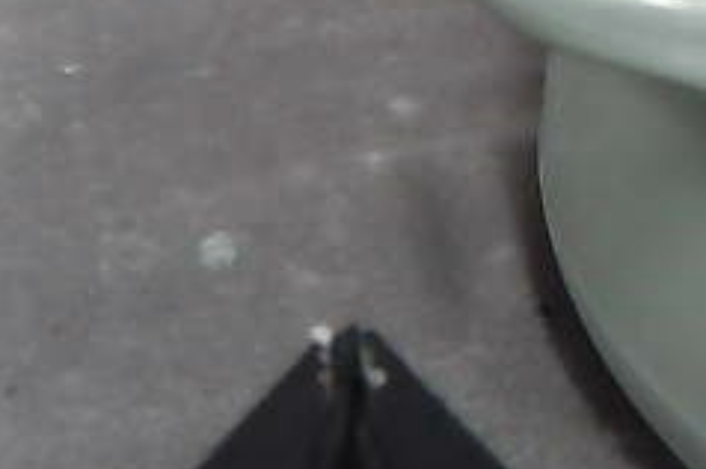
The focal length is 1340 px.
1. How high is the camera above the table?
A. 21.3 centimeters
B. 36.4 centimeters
A. 21.3 centimeters
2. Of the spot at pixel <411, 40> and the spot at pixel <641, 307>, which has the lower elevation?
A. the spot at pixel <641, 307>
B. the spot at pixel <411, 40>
B. the spot at pixel <411, 40>
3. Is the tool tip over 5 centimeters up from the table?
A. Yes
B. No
A. Yes
